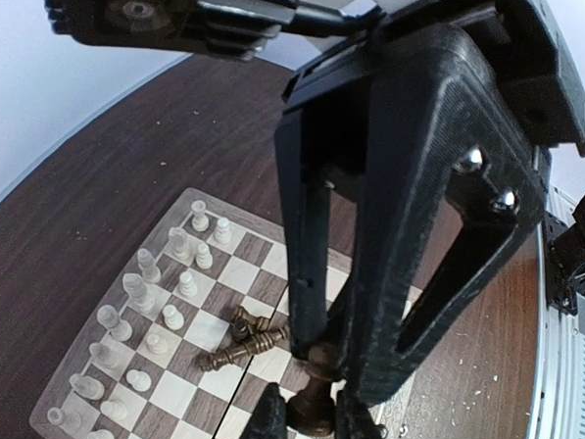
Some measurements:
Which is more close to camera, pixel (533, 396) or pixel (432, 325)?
pixel (432, 325)
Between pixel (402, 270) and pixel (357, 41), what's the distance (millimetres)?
71
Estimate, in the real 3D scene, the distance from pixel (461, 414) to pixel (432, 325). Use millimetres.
287
